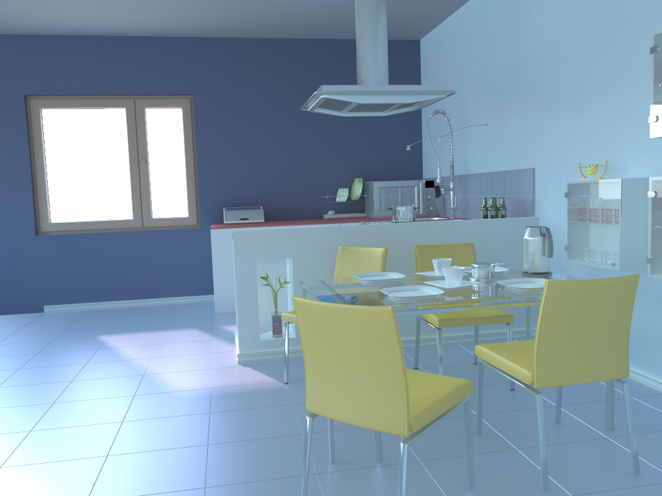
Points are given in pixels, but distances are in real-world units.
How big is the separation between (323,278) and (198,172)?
97.0 inches

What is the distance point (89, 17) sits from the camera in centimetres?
468

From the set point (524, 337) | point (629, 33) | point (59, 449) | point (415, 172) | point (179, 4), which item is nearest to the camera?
point (59, 449)

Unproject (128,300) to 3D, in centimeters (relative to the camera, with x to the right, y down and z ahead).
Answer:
(-191, 50, 543)

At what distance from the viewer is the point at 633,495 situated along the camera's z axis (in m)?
1.84

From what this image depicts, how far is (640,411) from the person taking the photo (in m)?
2.51

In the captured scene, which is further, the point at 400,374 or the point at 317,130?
the point at 317,130

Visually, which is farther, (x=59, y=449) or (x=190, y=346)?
(x=190, y=346)

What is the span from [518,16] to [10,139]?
4355mm

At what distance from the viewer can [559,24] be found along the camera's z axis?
3407 millimetres

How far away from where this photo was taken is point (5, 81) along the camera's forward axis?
5078 mm

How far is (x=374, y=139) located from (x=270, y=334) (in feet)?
9.22

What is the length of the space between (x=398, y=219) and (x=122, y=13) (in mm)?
2842

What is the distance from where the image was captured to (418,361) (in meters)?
3.35

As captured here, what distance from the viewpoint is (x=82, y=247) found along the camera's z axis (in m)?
5.31

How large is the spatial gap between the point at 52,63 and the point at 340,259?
3.60m

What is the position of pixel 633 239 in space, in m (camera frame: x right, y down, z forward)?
(1.46, -0.04, 2.76)

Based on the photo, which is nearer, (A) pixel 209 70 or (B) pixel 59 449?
(B) pixel 59 449

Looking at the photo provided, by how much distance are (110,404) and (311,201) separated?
10.6 ft

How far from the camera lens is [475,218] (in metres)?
4.65

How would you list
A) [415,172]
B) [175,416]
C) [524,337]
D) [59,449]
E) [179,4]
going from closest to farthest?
[59,449] → [175,416] → [524,337] → [179,4] → [415,172]

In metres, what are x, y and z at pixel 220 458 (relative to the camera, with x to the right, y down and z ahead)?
(-0.43, 0.81, 2.20)

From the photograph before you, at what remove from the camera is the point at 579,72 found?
128 inches
